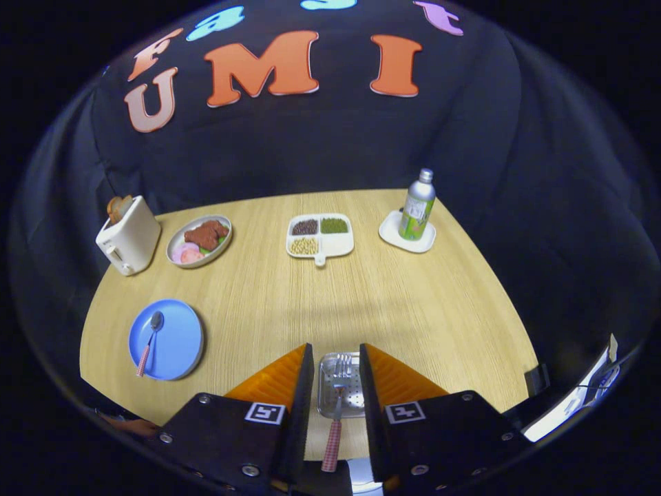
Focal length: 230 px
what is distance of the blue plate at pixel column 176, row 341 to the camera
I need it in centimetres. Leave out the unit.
32.0
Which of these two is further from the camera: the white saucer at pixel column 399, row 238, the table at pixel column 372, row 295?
white saucer
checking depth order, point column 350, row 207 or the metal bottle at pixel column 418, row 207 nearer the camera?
metal bottle at pixel column 418, row 207
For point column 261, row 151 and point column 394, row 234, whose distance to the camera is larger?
point column 261, row 151
